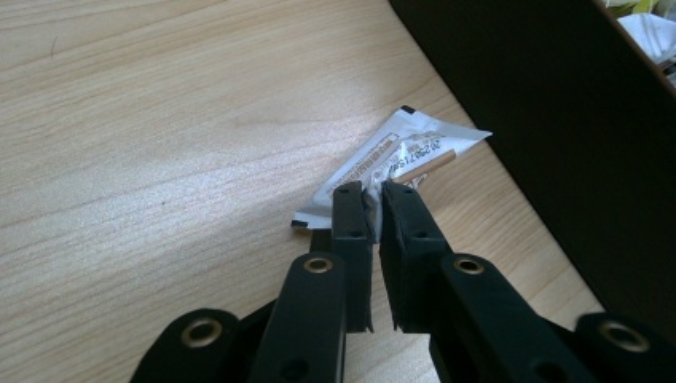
<question>Pixel [313, 327] closer than the small silver sachet seen at [397, 155]?</question>
<answer>yes</answer>
<question>Range to the compartment tray seen at [542, 104]? [metres]</question>
<answer>0.118 metres</answer>
<question>Find the distance between pixel [259, 254] and the camera. [metres]</question>
<answer>0.116 metres</answer>
<question>how far the compartment tray seen at [542, 104] from the small silver sachet seen at [397, 155]
[metres]</question>
<answer>0.056 metres</answer>
<question>Quick check: how far is pixel [313, 327] from pixel [259, 254]? [metres]</question>
<answer>0.066 metres</answer>
<question>i need the depth for pixel [149, 281]
[metres]</question>
<answer>0.108 metres</answer>
<question>Where along the depth axis is pixel [32, 181], counting from the camera? [metres]</question>
<answer>0.110 metres</answer>
<question>Estimate how far from the lens pixel [110, 208] is. [metres]</question>
<answer>0.112 metres</answer>
